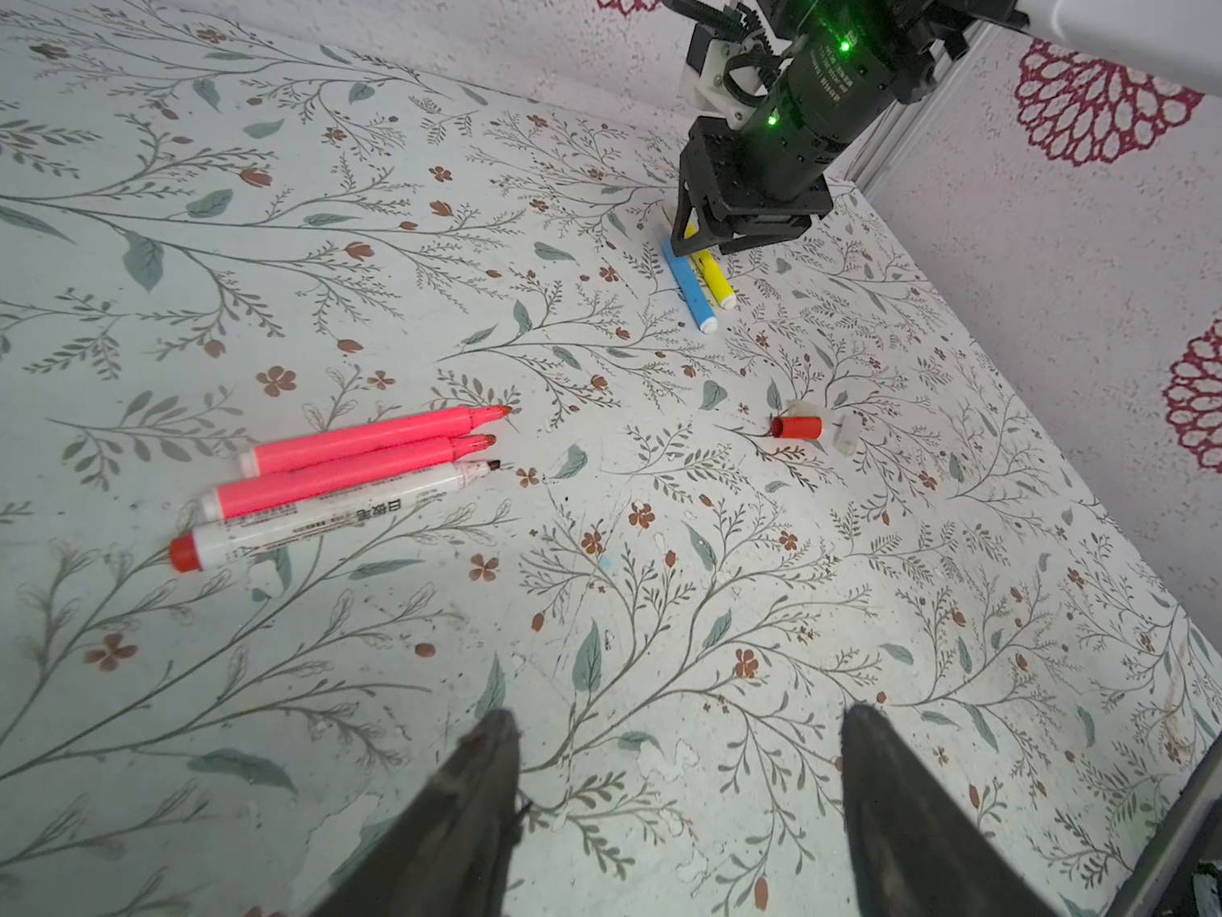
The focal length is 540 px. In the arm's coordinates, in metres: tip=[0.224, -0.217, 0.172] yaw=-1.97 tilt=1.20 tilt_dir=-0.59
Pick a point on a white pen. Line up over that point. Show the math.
White pen: at (333, 516)
Going straight down, the gripper lands at: (489, 838)
Offset right in the image ≈ -0.091 m
Offset up in the image ≈ 0.104 m
Image right, in the arm's axes = (cos(yaw), sin(yaw)) = (cos(-1.97), sin(-1.97)) = (-0.389, -0.921)
Image up, in the arm's axes = (-sin(yaw), cos(yaw)) = (0.921, -0.389)
Move = offset right · image right + offset up · image up = -0.091 · (-0.389, -0.921) + 0.104 · (0.921, -0.389) = (0.131, 0.043) m
Target = tip + move = (0.224, -0.217) + (0.131, 0.043) = (0.355, -0.174) m
Length of the move = √(0.131² + 0.043²) = 0.138 m
Lined up already (within 0.02 m)? 0.138 ≥ 0.02, so no
